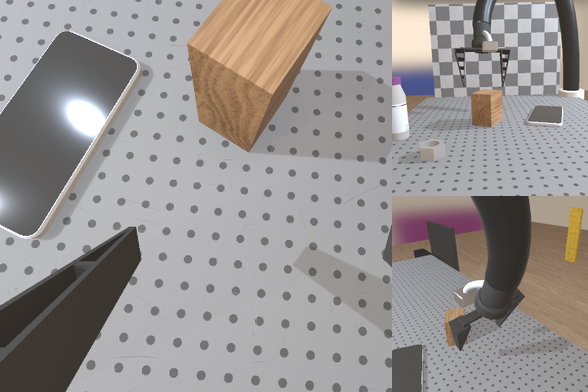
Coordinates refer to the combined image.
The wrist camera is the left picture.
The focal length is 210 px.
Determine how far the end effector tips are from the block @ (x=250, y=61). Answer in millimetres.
85 mm
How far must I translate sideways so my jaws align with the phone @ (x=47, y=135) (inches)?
left 5.9 in
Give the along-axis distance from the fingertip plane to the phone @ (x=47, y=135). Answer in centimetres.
8.6 cm
